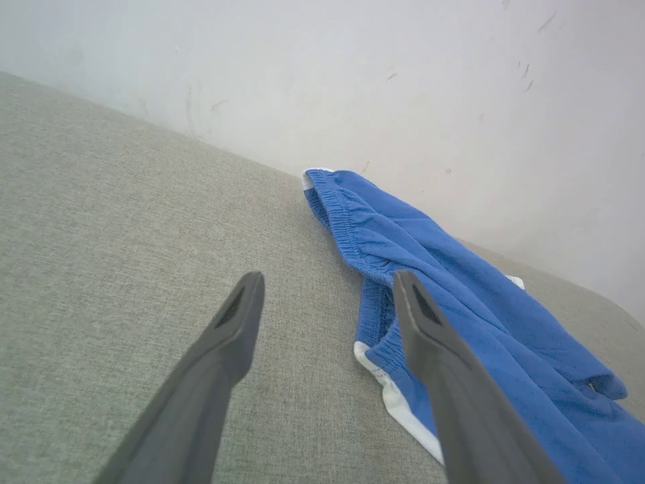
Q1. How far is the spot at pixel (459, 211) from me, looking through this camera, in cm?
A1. 57.2 centimeters

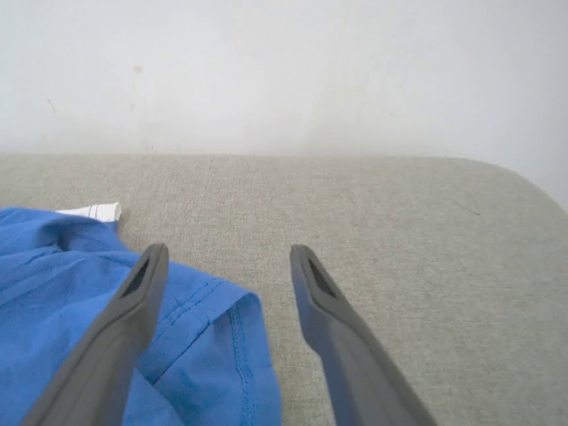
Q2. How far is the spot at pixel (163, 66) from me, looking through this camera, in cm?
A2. 36.6 centimeters

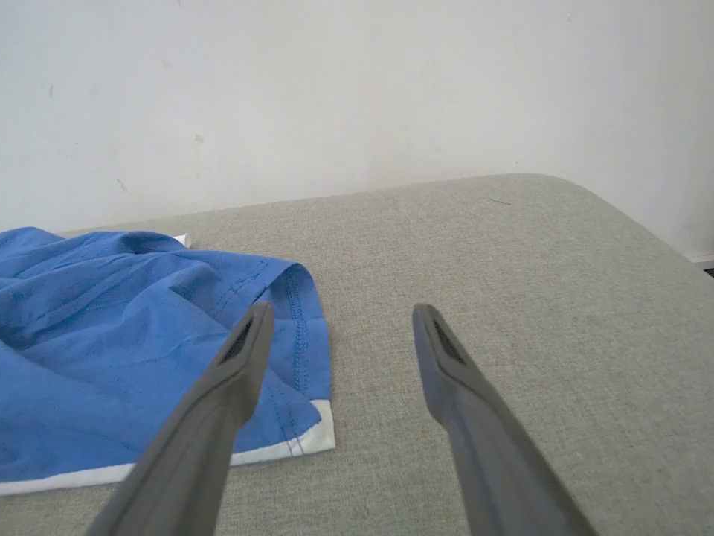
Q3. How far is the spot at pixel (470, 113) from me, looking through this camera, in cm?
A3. 49.2 centimeters

